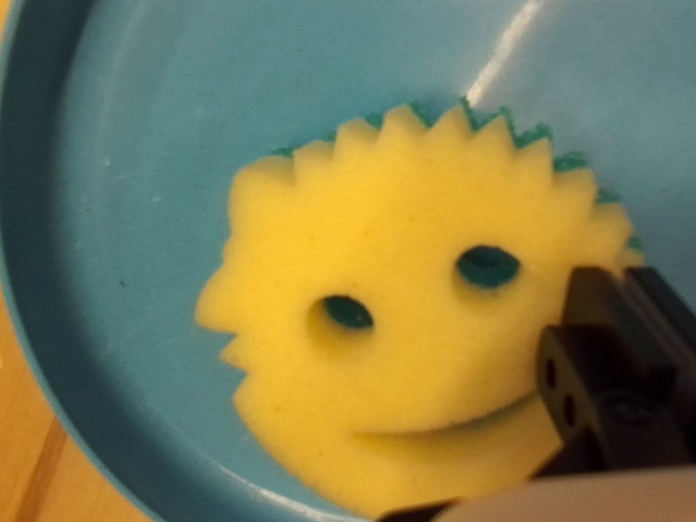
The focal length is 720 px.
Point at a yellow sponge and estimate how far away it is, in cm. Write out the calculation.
Location: (389, 318)
Edge pixels: (317, 491), (479, 126)
Apparent size = sqrt((479 - 317)^2 + (491 - 126)^2) = 399 px
True size ≈ 9.3 cm
Depth = focal length * true size / apparent size = 720 * 9.3 / 399 = 16.8 cm
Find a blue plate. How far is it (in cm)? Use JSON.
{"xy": [105, 278], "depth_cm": 19.9}
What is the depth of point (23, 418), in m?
0.216
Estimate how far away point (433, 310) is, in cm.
15.8
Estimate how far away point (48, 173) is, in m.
0.181
